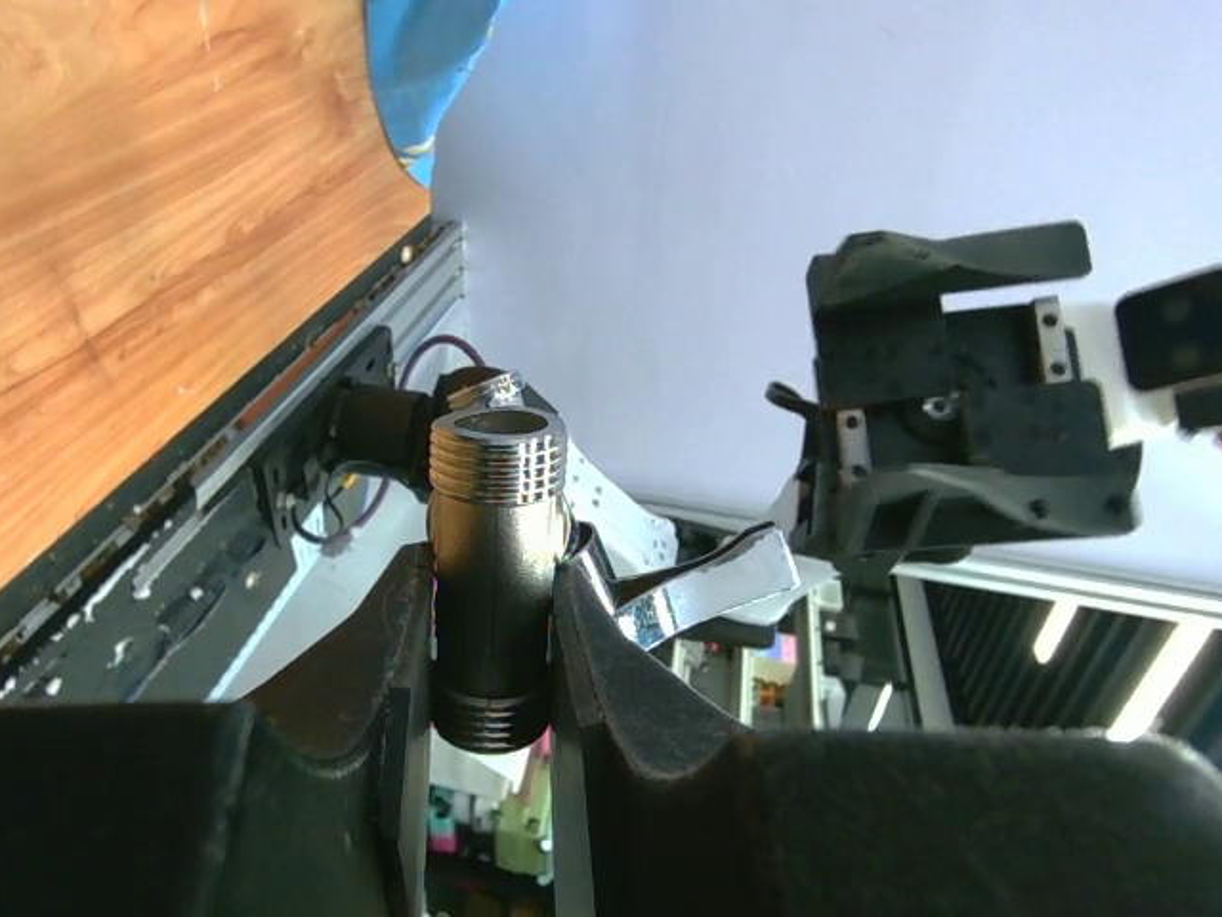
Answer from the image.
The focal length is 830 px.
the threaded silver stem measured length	2.1 in
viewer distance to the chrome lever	22.6 in
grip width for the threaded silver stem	0.7 in
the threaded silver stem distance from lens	4.7 in
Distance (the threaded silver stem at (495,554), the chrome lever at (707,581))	19.0 in
